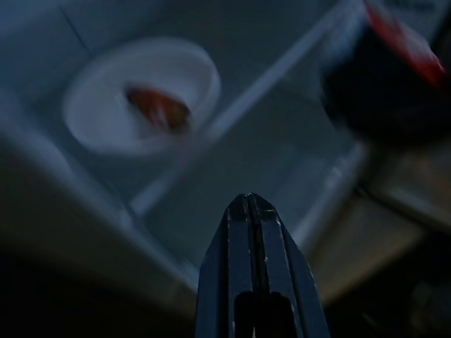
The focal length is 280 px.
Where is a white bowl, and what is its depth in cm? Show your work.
Location: (102, 109)
Edges: (72, 134), (213, 63)
Apparent size = sqrt((213 - 72)**2 + (134 - 63)**2) = 158 px
True size ~ 15.1 cm
Distance = focal length * true size / apparent size = 280 * 15.1 / 158 = 26.8 cm
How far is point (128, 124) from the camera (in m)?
0.27
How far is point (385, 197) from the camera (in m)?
0.81
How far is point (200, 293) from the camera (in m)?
0.07
